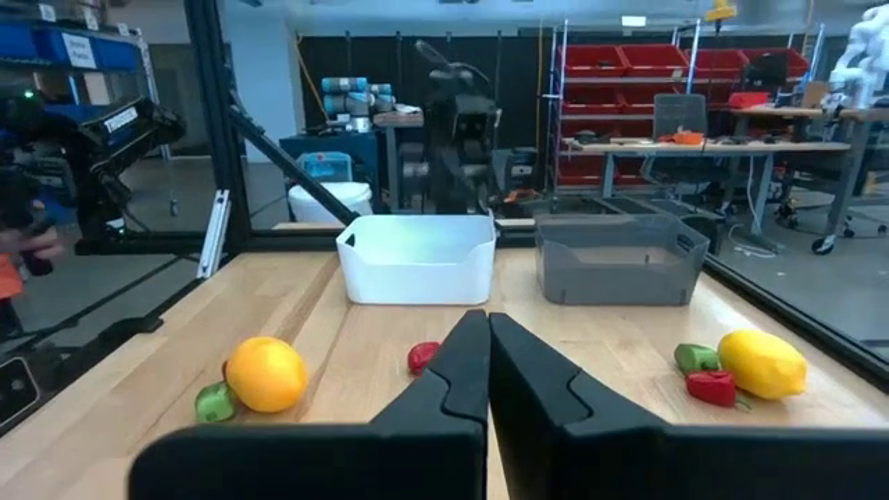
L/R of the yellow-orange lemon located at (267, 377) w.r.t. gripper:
Left
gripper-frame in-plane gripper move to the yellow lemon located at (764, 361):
24.8 centimeters to the right, 15.4 centimeters down
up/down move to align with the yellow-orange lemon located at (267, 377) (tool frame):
15.7 centimeters down
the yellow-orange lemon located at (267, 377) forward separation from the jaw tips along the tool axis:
19.7 centimeters
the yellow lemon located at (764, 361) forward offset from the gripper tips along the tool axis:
21.4 centimeters
